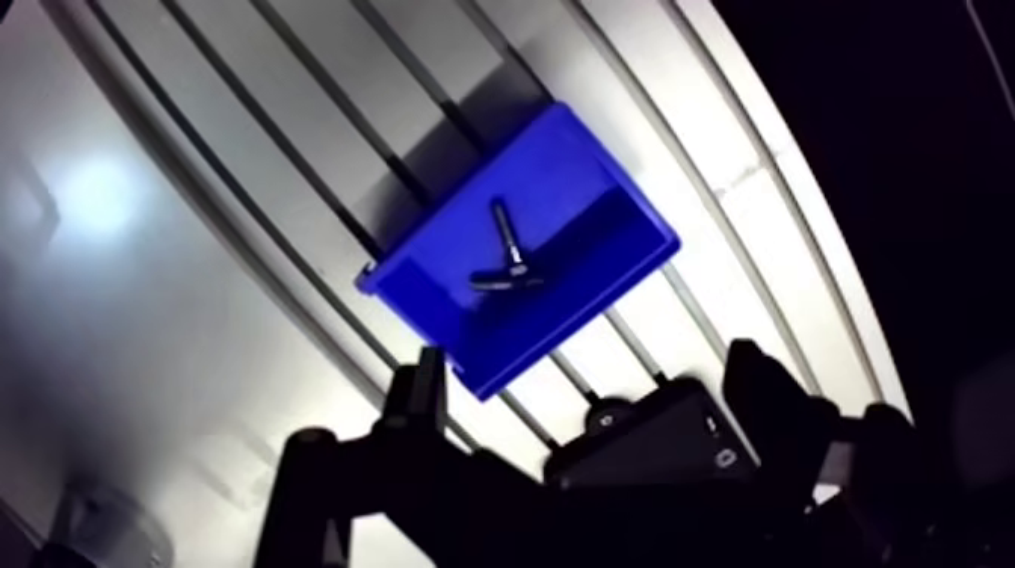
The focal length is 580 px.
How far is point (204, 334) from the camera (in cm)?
41.4
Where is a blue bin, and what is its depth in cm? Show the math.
Pixel: (561, 322)
Edge pixels: (456, 190), (584, 325)
Size in pixels = sqrt((584 - 456)**2 + (325 - 190)**2) = 186 px
True size ~ 10.4 cm
Distance = focal length * true size / size in pixels = 580 * 10.4 / 186 = 32.4 cm
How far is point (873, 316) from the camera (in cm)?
38.4
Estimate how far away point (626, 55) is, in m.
0.328
